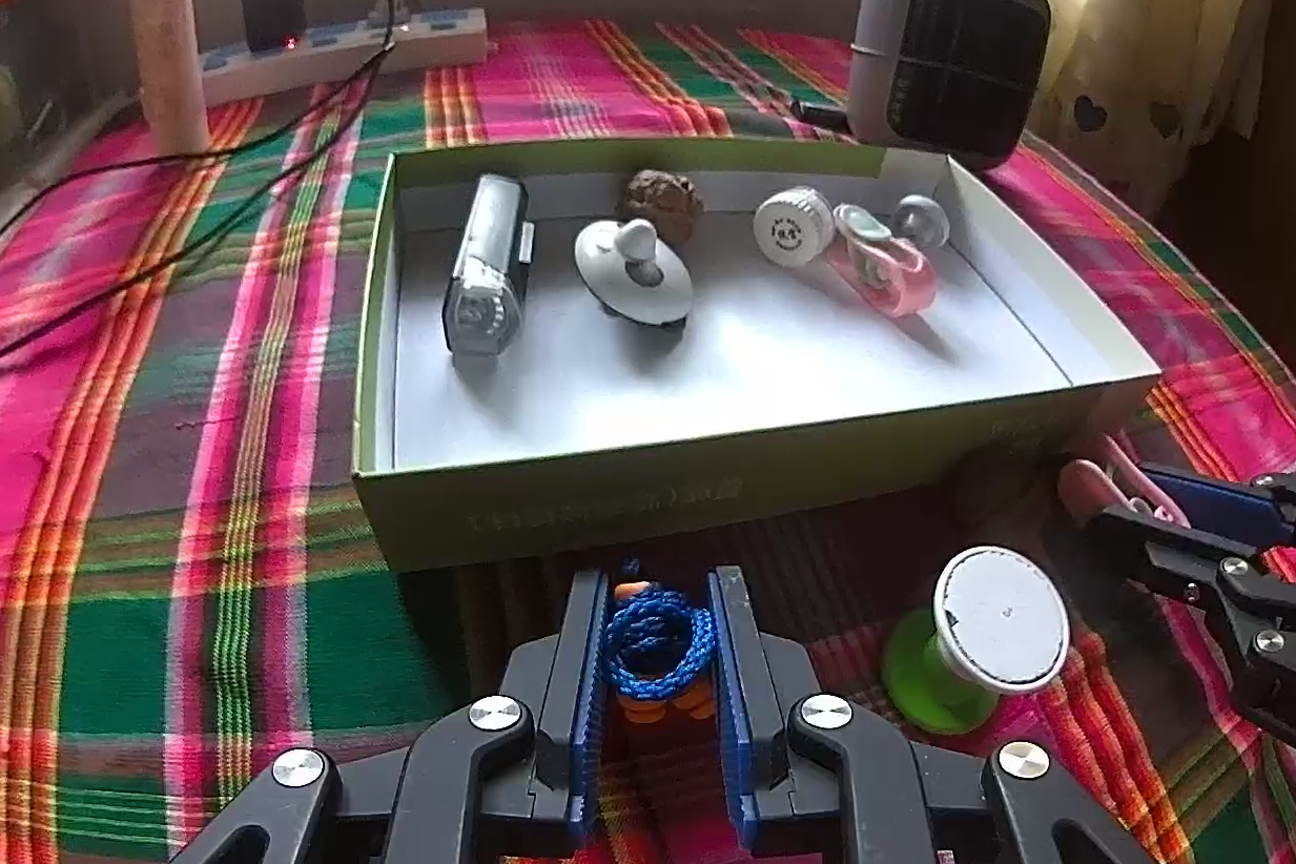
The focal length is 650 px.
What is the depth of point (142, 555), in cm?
12.8
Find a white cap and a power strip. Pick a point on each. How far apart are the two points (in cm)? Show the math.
White cap: pixel (794, 224), depth ~ 22.2 cm
Power strip: pixel (342, 50), depth ~ 33.5 cm
Offset in the image plane ~ 30.5 cm
Depth offset = 33.5 - 22.2 = 11.3 cm
Total distance = sqrt(offset in the image plane**2 + depth offset**2) = sqrt(30.5**2 + 11.3**2) = 32.5 cm
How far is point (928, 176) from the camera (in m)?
0.265
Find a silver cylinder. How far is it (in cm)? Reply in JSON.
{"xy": [489, 276], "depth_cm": 16.9}
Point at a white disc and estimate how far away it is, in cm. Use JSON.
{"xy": [636, 271], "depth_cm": 19.2}
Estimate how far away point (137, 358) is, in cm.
17.1
